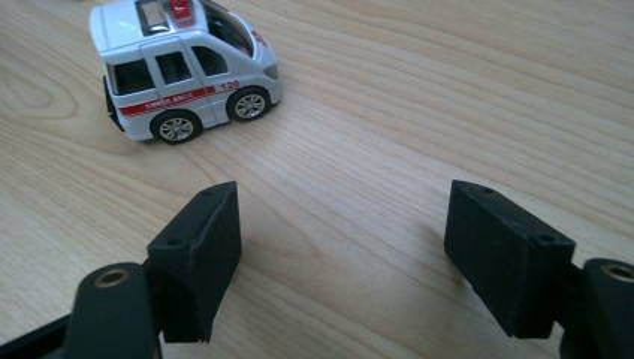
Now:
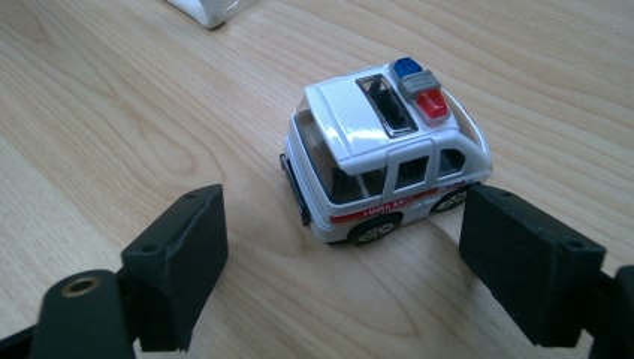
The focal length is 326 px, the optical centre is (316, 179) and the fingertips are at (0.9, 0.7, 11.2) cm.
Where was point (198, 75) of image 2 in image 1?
[62, 34]
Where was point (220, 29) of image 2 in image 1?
out of view
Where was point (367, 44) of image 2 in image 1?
out of view
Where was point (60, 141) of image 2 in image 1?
out of view
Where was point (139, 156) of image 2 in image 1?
[1, 98]
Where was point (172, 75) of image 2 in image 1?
[38, 36]
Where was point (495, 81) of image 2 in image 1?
[320, 16]
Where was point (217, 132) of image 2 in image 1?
[74, 74]
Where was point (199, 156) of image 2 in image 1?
[56, 93]
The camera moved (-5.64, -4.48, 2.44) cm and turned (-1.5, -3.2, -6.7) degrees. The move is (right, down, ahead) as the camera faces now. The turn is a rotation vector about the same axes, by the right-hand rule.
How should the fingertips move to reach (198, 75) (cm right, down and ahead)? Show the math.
Match in image 1: (62, 34)
Lens distortion: small
Without the rotation = (62, 34) rotated by (1.5, 3.2, 6.7) degrees = (105, 3)
Shift in x = 105 − 198 = -93 px
Pixels from centre = 105 − 316 = -211 px
Depth = (focal length × move right − pixels from centre × move ahead) ÷ shift = (326 × (-5.64) − (-211) × 2.44) ÷ (-93) = (-1838.64 − (-514.84)) ÷ (-93) = -1323.8 ÷ (-93) = 14.2 cm
Right of the camera = (x − centre x) × depth ÷ focal length = (198 − 316) × 14.2 ÷ 326 = -5.1 cm
Down from the camera = (y − centre y) × depth ÷ focal length = (75 − 179) × 14.2 ÷ 326 = -4.5 cm
Offset = (right, down, depth) − fingertips = (-5.1, -4.5, 14.2) − (0.9, 0.7, 11.2) = (-6.0, -5.2, 3.0) cm
Between the fingers? no
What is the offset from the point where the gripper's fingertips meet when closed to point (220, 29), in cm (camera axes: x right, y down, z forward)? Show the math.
Match in image 1: out of view, so can't triangulate
Estimated depth ≈ 15.5 cm
Right of the camera = (x − centre x) × depth ÷ focal length = (220 − 316) × 15.5 ÷ 326 = -4.6 cm
Down from the camera = (y − centre y) × depth ÷ focal length = (29 − 179) × 15.5 ÷ 326 = -7.1 cm
Offset = (right, down, depth) − fingertips = (-4.6, -7.1, 15.5) − (0.9, 0.7, 11.2) = (-5.5, -7.8, 4.3) cm
Between the fingers? no
